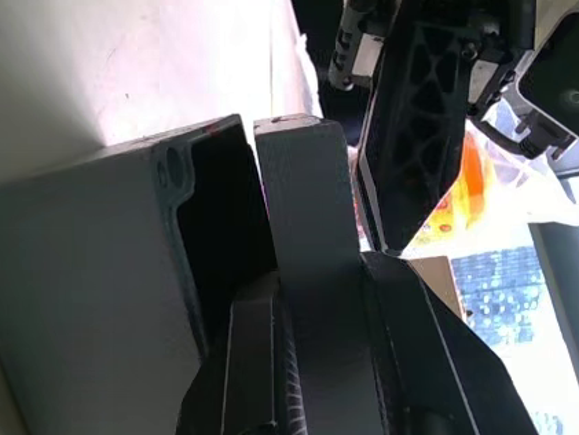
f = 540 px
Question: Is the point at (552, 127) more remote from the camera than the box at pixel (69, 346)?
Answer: Yes

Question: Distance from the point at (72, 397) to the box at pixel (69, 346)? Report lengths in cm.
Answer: Approximately 1.1 cm.

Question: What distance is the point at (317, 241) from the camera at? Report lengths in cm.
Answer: Close to 9.3 cm.

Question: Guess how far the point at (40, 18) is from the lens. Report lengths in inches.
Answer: Depth: 5.2 in.

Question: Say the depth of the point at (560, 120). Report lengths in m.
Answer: That's 0.204 m.

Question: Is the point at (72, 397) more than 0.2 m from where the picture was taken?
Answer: No

